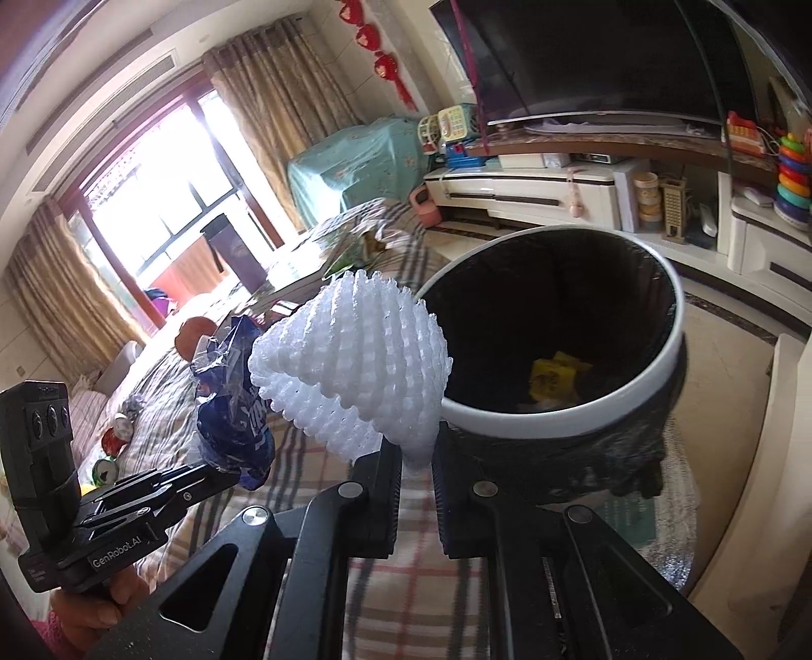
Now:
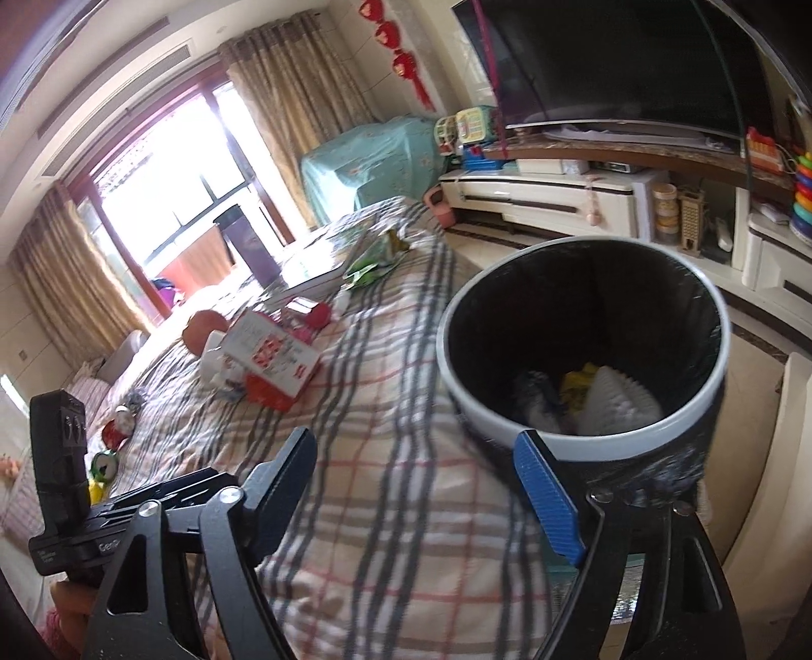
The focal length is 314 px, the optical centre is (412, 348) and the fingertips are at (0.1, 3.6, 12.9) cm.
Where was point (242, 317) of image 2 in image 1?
[228, 321]
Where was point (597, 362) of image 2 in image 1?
[567, 350]
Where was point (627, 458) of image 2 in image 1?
[573, 435]
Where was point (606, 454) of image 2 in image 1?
[552, 432]
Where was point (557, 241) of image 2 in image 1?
[522, 232]
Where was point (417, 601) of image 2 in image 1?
[378, 573]
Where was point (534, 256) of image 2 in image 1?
[497, 248]
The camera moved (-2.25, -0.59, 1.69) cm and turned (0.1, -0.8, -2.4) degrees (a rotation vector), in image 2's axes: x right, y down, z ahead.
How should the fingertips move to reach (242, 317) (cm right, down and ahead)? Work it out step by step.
In image 1: (228, 321)
Lens distortion: too large to triangulate
Depth ≈ 24.9 cm
Right of the camera ≈ -15.1 cm
Down from the camera ≈ -2.8 cm
Offset = (right, down, depth) - fingertips = (-15.1, -2.8, 24.9) - (0.1, 3.6, 12.9) = (-15.2, -6.4, 12.0) cm
Between the fingers? no
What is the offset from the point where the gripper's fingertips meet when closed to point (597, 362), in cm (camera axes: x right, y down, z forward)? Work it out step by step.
In image 1: (567, 350)
Lens distortion: too large to triangulate
Depth ≈ 30.2 cm
Right of the camera ≈ 20.4 cm
Down from the camera ≈ 1.6 cm
Offset = (right, down, depth) - fingertips = (20.4, 1.6, 30.2) - (0.1, 3.6, 12.9) = (20.3, -2.0, 17.3) cm
Between the fingers? no
